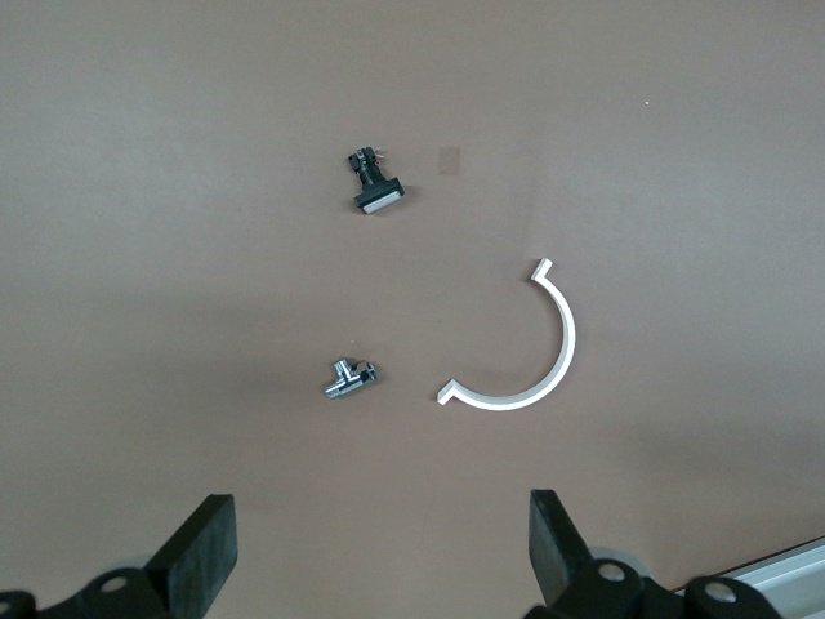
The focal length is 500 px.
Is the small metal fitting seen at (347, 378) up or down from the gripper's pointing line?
down
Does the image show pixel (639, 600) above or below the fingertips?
Below.
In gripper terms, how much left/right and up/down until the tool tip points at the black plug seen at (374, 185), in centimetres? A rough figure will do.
3 to the left, 16 up
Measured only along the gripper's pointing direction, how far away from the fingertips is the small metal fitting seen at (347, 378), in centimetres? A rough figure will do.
38
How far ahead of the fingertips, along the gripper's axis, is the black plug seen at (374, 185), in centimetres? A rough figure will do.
37
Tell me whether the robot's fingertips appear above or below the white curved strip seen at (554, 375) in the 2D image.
Below.
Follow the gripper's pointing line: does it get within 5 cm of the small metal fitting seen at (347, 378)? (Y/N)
N.
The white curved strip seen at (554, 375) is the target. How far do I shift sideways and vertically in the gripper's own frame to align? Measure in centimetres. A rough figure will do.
16 to the right, 4 down
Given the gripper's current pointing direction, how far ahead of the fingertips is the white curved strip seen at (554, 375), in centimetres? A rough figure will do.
38
